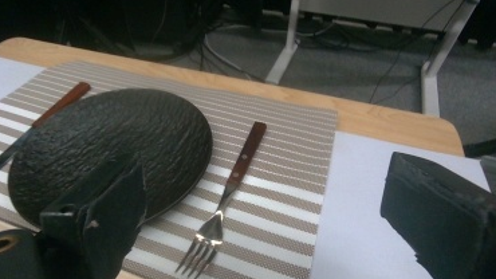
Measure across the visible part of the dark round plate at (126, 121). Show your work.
True span ≈ 20.5 cm
Opposite edges: (14, 160), (210, 150)
Span in pixels = sqrt((210 - 14)^2 + (160 - 150)^2) = 196 px
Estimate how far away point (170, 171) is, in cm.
30.3
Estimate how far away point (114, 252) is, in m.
0.07
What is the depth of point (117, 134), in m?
0.34
